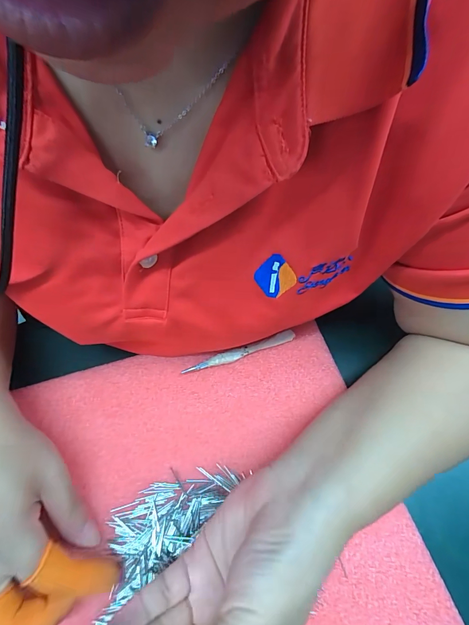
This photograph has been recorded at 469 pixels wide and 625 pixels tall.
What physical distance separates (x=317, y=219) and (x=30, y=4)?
0.148m

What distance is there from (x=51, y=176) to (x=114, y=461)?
21.5 cm

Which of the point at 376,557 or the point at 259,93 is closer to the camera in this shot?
the point at 259,93

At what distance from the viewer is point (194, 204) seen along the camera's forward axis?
0.578 feet

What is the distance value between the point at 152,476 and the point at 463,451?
0.222 metres

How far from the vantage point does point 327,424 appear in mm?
219

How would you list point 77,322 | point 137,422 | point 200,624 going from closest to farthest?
point 200,624
point 77,322
point 137,422

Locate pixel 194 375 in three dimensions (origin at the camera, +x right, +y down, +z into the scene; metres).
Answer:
(-0.037, 0.058, 0.297)

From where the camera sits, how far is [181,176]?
191 millimetres

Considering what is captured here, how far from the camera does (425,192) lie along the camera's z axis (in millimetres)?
166

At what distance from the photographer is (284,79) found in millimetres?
145

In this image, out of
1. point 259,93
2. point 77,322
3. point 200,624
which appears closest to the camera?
point 259,93

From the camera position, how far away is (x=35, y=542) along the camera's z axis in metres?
0.195

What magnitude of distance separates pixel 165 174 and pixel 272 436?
0.216 meters

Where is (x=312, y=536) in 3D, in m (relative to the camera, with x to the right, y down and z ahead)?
(0.040, 0.115, 0.166)

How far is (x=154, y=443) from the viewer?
269 millimetres

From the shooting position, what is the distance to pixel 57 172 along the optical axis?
0.517 feet

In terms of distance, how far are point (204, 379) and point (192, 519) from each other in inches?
4.25

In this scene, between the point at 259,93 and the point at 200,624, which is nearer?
the point at 259,93

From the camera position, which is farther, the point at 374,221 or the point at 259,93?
the point at 374,221

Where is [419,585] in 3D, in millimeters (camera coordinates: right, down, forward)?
(129, 191, 225)

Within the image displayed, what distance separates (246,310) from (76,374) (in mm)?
179

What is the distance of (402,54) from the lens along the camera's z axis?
12.9 centimetres
